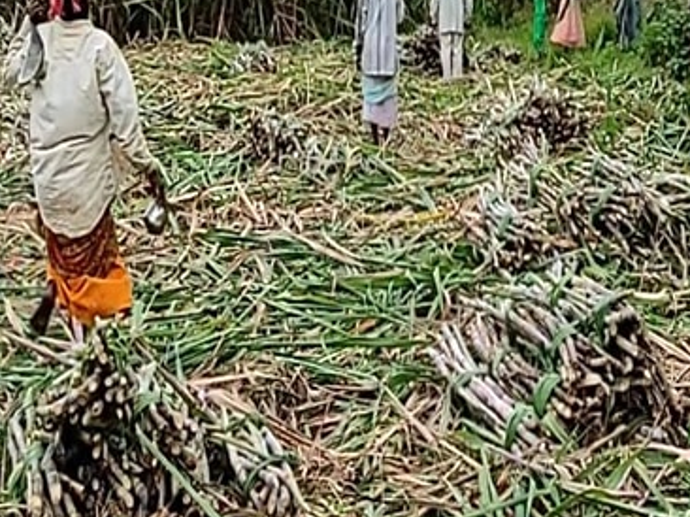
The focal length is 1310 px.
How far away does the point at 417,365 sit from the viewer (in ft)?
13.0

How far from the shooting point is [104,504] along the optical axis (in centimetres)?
308

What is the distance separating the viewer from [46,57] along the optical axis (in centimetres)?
392

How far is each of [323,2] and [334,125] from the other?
519 cm

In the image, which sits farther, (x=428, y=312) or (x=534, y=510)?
(x=428, y=312)

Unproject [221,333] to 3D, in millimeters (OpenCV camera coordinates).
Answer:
(-388, 234, 4208)

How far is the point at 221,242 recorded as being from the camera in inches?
208

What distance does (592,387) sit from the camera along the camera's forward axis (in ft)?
11.2

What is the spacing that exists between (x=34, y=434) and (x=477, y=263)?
213 centimetres

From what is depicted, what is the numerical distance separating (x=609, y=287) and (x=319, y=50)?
7.66 m

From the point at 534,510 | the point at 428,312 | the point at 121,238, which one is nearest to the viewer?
the point at 534,510

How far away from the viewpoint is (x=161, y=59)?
10.9 metres

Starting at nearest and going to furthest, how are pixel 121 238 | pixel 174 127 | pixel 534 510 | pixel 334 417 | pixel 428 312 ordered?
pixel 534 510, pixel 334 417, pixel 428 312, pixel 121 238, pixel 174 127

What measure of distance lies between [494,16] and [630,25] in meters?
3.12

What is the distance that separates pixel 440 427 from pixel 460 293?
3.34 feet

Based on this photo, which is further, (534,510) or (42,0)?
(42,0)

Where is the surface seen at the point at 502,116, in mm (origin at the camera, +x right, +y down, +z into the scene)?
(870, -788, 7216)

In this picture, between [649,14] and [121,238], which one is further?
[649,14]

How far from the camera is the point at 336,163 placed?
6.59 metres

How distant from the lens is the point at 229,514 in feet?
10.1

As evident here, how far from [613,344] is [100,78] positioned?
1.68m

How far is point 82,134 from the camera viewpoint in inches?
156

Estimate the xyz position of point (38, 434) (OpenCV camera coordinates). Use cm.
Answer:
(-71, 41, 315)
